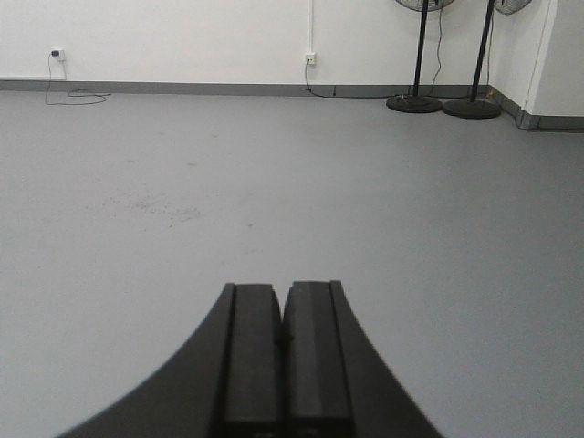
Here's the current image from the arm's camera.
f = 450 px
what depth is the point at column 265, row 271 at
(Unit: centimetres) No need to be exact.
Estimated at 158 centimetres.
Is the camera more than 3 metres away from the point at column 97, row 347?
no
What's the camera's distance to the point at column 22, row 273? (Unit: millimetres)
Somewhere near 1597 millimetres.
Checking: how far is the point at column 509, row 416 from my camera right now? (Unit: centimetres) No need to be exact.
108 centimetres.
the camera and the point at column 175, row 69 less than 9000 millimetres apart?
yes
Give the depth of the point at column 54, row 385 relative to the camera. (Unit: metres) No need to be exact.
About 1.17 metres.
